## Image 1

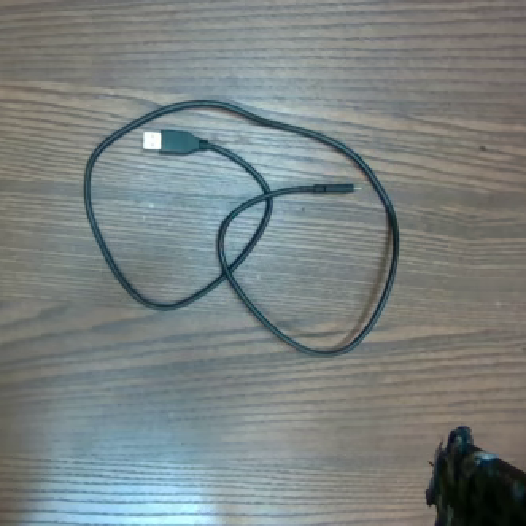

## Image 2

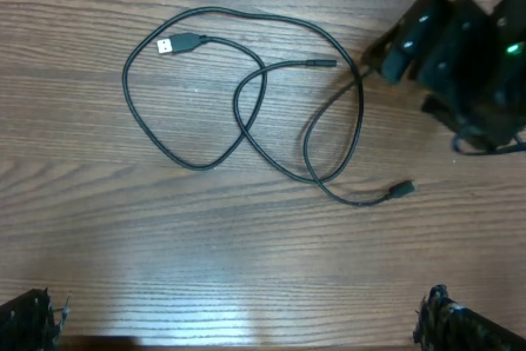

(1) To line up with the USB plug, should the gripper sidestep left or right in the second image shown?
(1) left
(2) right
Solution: (1) left
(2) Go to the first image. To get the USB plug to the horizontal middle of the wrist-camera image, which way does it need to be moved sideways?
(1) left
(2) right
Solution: (2) right
